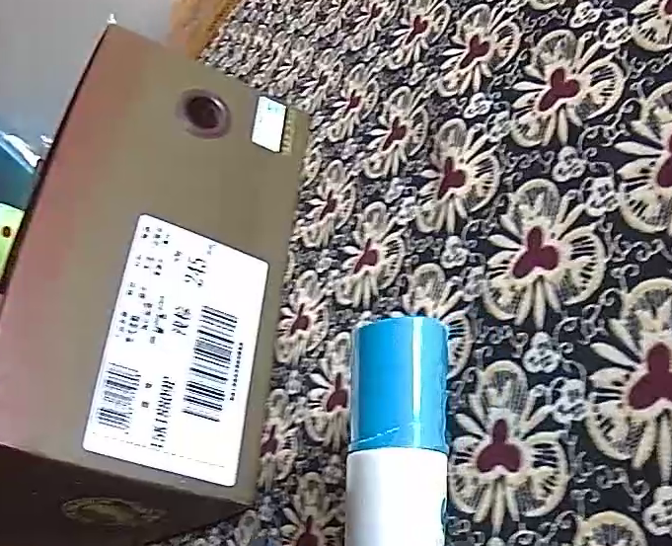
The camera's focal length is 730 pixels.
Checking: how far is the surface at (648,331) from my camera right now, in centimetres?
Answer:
14.5 centimetres
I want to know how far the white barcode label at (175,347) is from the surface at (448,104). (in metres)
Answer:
0.134 metres
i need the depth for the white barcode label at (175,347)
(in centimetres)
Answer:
27.5 centimetres
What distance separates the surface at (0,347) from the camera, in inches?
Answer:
9.4 inches
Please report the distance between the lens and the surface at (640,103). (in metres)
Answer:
0.167 metres
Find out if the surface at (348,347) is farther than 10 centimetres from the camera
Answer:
Yes
